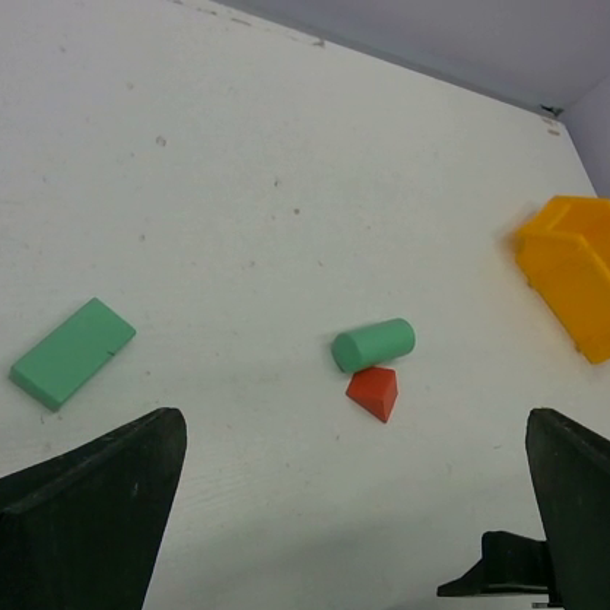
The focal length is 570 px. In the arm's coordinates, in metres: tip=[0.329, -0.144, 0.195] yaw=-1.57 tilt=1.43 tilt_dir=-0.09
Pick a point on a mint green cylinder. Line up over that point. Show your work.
Mint green cylinder: pixel (374, 345)
Going straight down, the gripper lands at: (143, 575)
Gap right in the image ≈ 0.117 m
Gap up in the image ≈ 0.163 m
Image right, in the arm's axes = (cos(yaw), sin(yaw)) = (cos(-1.57), sin(-1.57)) = (0.001, -1.000)
Image up, in the arm's axes = (-sin(yaw), cos(yaw)) = (1.000, 0.001)
Move = gap right × image right + gap up × image up = 0.117 × (0.001, -1.000) + 0.163 × (1.000, 0.001) = (0.163, -0.117) m
Goal = tip + move = (0.329, -0.144) + (0.163, -0.117) = (0.492, -0.261) m
Length of the move = √(0.163² + (-0.117)²) = 0.201 m
Lined up to begin with (within 0.02 m)? 0.201 ≥ 0.02, so no
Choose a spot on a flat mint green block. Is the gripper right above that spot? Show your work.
Flat mint green block: pixel (75, 352)
Going straight down, the gripper lands at: (143, 575)
Gap right in the image ≈ -0.062 m
Gap up in the image ≈ 0.100 m
Image right, in the arm's axes = (cos(yaw), sin(yaw)) = (cos(-1.57), sin(-1.57)) = (0.001, -1.000)
Image up, in the arm's axes = (-sin(yaw), cos(yaw)) = (1.000, 0.001)
Move = gap right × image right + gap up × image up = -0.062 × (0.001, -1.000) + 0.100 × (1.000, 0.001) = (0.100, 0.062) m
Goal = tip + move = (0.329, -0.144) + (0.100, 0.062) = (0.429, -0.082) m
Length of the move = √(0.100² + 0.062²) = 0.118 m
Lined up (within 0.02 m)? 0.118 ≥ 0.02, so no
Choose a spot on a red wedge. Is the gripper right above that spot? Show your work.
Red wedge: pixel (375, 393)
Going straight down, the gripper lands at: (143, 575)
Gap right in the image ≈ 0.129 m
Gap up in the image ≈ 0.136 m
Image right, in the arm's axes = (cos(yaw), sin(yaw)) = (cos(-1.57), sin(-1.57)) = (0.001, -1.000)
Image up, in the arm's axes = (-sin(yaw), cos(yaw)) = (1.000, 0.001)
Move = gap right × image right + gap up × image up = 0.129 × (0.001, -1.000) + 0.136 × (1.000, 0.001) = (0.136, -0.129) m
Goal = tip + move = (0.329, -0.144) + (0.136, -0.129) = (0.465, -0.273) m
Length of the move = √(0.136² + (-0.129)²) = 0.187 m
Lined up (within 0.02 m)? 0.187 ≥ 0.02, so no
